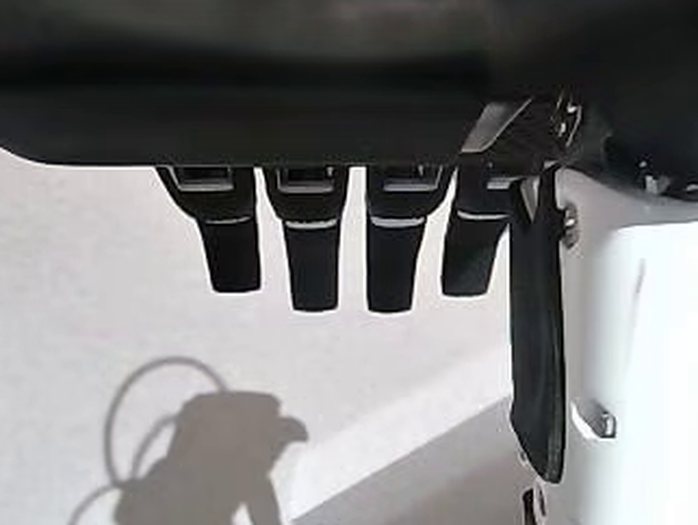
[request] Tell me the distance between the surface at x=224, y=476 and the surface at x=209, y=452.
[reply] Measured point to point, the surface at x=224, y=476 and the surface at x=209, y=452 are 2.4 cm apart.
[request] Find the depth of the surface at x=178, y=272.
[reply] Seen from the camera, the surface at x=178, y=272 lies at a depth of 65.2 cm.
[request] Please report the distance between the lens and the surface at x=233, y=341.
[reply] The z-distance from the camera to the surface at x=233, y=341 is 63.3 cm.
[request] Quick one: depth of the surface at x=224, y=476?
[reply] The surface at x=224, y=476 lies at roughly 58.1 cm from the camera.
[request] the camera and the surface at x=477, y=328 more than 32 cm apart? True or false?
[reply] True
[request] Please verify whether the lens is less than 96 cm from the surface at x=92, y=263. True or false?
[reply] True
